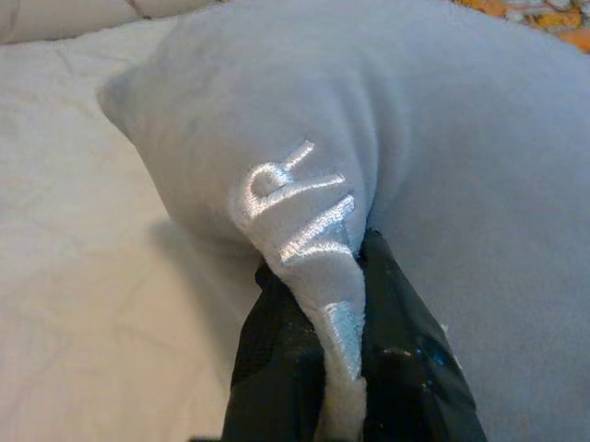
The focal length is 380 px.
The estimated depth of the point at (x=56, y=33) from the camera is 34.2 inches.
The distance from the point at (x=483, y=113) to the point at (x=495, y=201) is 1.2 inches.
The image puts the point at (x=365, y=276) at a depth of 2.7 inches.
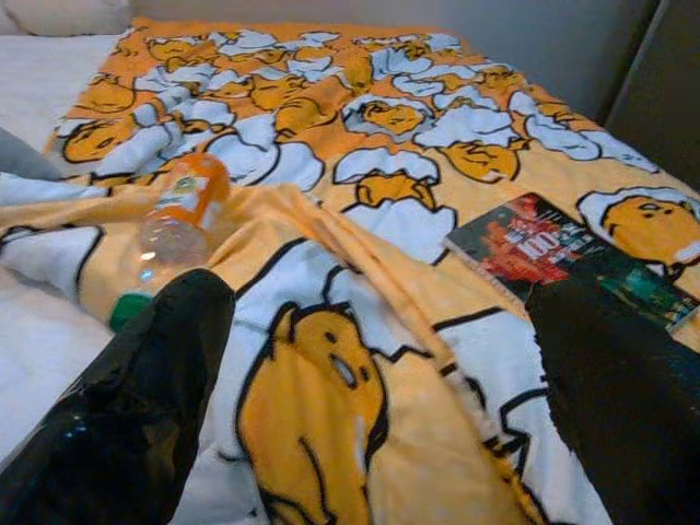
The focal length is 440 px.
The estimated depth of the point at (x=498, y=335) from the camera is 13.5 inches.
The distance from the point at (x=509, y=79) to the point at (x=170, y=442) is 39.7 inches.
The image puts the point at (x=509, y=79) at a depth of 36.2 inches.
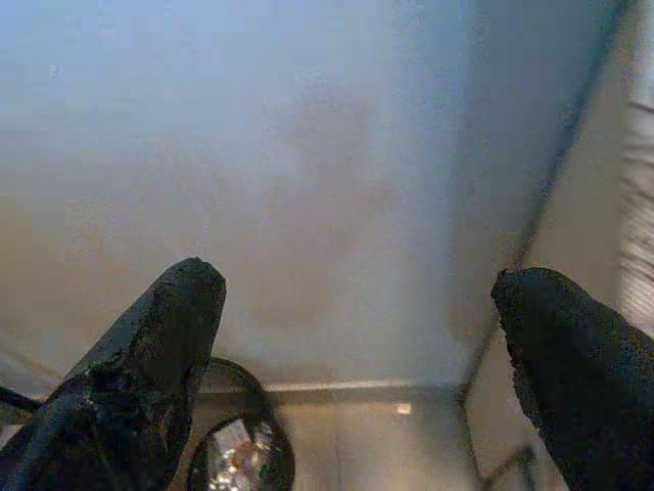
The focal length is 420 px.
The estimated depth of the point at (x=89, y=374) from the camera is 2.4 inches.
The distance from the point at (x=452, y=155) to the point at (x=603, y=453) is 9.9 inches.
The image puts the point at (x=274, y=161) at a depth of 11.9 inches.
